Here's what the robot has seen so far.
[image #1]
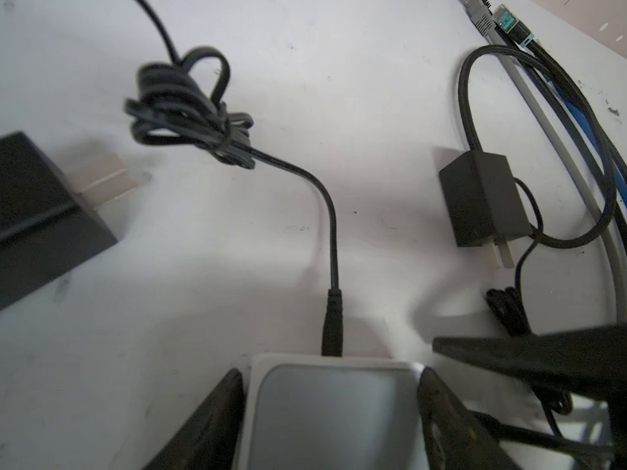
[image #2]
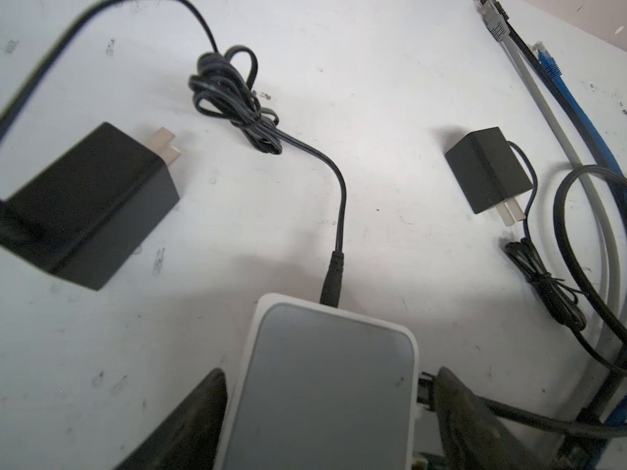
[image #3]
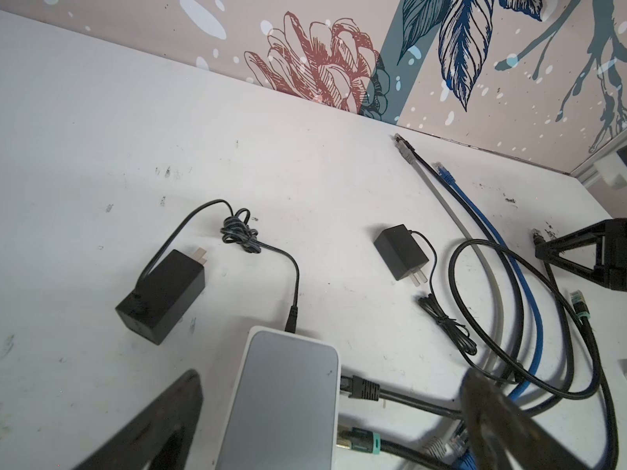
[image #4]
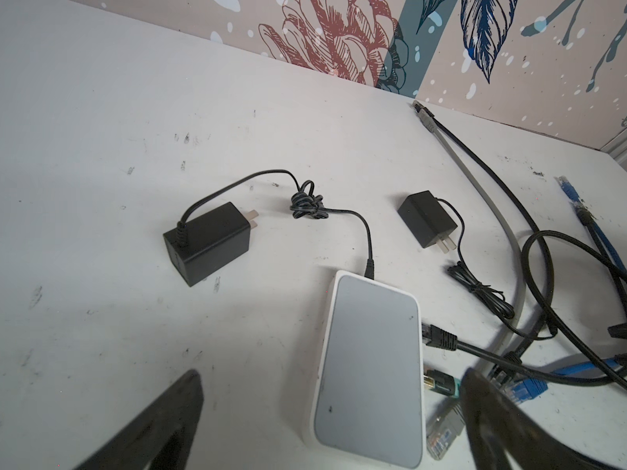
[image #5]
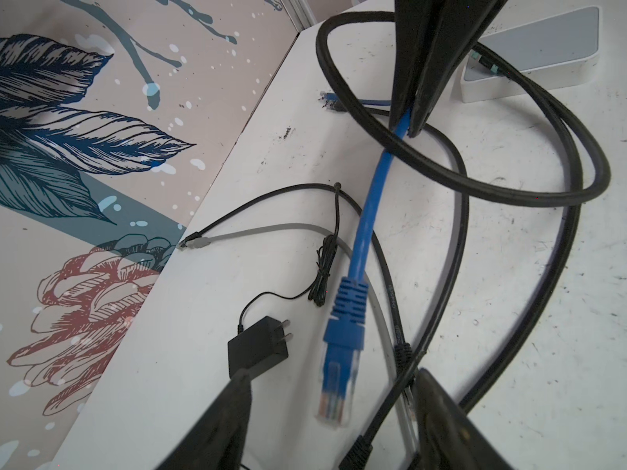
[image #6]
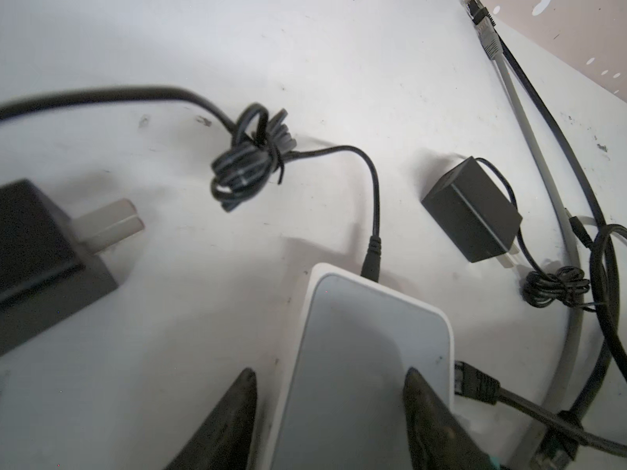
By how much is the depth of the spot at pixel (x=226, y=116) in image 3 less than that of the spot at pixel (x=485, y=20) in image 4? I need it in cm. 7.0 cm
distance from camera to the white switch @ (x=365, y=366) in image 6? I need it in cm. 9.2 cm
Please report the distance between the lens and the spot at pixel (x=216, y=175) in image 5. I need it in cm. 55.8 cm
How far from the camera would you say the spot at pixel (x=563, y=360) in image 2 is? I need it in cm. 16.4 cm
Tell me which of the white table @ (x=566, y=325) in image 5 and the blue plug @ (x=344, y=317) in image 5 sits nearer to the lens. The blue plug
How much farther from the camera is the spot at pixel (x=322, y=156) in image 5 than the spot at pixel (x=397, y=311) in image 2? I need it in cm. 22.0 cm
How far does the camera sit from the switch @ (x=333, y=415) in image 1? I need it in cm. 8.6 cm
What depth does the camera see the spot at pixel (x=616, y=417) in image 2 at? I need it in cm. 15.3 cm
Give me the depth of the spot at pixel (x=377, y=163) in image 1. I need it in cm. 15.4 cm
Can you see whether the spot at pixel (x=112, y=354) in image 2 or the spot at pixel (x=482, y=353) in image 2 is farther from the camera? The spot at pixel (x=482, y=353) in image 2
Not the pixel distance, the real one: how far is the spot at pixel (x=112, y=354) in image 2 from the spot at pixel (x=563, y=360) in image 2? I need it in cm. 25.0 cm
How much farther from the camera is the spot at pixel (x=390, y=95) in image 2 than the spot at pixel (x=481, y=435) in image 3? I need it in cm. 11.7 cm
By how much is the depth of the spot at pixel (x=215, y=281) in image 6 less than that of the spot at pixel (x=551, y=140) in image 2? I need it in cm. 13.6 cm
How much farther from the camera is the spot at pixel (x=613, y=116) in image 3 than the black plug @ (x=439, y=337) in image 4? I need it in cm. 36.0 cm
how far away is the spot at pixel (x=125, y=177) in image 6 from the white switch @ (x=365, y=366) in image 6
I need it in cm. 11.2 cm
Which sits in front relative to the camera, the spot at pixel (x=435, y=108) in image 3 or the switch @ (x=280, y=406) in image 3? The switch @ (x=280, y=406) in image 3
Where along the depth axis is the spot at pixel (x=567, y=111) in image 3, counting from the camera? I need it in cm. 54.7 cm
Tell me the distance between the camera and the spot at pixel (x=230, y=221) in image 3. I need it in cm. 22.7 cm
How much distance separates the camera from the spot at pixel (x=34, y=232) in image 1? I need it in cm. 7.2 cm
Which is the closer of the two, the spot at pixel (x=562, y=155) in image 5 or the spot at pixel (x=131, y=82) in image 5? The spot at pixel (x=562, y=155) in image 5
